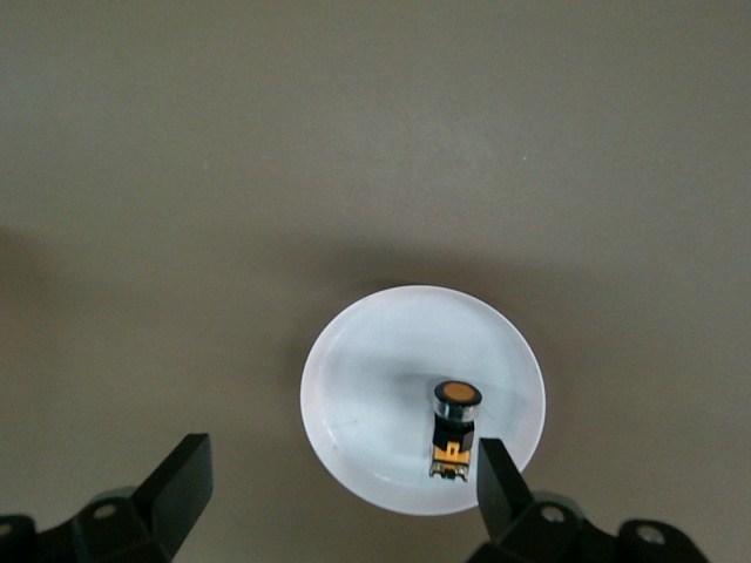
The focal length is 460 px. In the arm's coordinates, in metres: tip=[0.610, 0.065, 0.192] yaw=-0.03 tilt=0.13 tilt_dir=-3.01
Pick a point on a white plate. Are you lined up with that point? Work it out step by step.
White plate: at (379, 358)
Going straight down, the gripper lands at: (393, 327)
Gap right in the image ≈ -0.011 m
Gap up in the image ≈ -0.025 m
Image right, in the arm's axes = (cos(yaw), sin(yaw)) = (cos(-0.03), sin(-0.03)) = (1.000, -0.030)
Image up, in the arm's axes = (-sin(yaw), cos(yaw)) = (0.030, 1.000)
Move = gap right × image right + gap up × image up = -0.011 × (1.000, -0.030) + (-0.025) × (0.030, 1.000) = (-0.012, -0.025) m
New position = tip + move = (0.610, 0.065) + (-0.012, -0.025) = (0.598, 0.040) m
Distance to move = √((-0.012)² + (-0.025)²) = 0.028 m
Lined up (within 0.02 m)? 0.028 ≥ 0.02, so no
